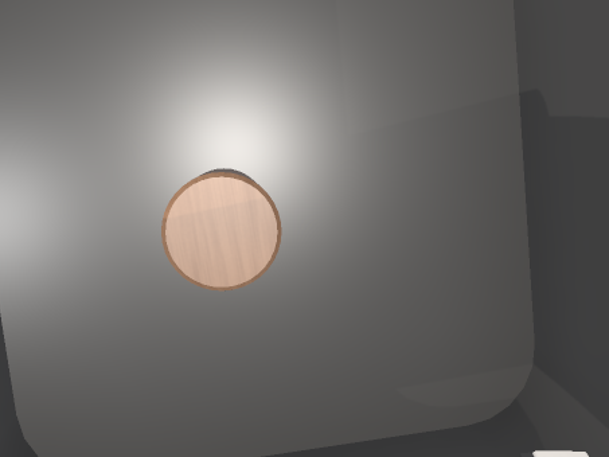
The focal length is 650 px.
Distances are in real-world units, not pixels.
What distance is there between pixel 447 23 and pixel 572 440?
145 mm

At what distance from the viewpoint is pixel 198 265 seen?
0.518ft

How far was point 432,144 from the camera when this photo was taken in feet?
0.758

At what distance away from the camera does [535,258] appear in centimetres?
23.5

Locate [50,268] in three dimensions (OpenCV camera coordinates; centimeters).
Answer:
(-8.6, 1.3, 22.0)

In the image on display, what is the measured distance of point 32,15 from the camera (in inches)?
8.32

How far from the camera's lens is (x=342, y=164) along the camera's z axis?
0.228m

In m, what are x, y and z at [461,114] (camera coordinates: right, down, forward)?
(0.056, -0.041, 0.231)

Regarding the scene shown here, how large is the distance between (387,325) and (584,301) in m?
0.067

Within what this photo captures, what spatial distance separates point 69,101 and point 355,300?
0.393ft

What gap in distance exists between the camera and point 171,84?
8.60 inches

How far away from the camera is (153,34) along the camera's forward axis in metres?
0.216

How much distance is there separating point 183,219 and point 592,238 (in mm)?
123

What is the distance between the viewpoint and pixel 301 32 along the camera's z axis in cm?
22.2

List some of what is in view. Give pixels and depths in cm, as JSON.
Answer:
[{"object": "cylinder", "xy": [221, 230], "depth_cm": 15.8}, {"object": "bin", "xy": [379, 179], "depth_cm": 23.0}]
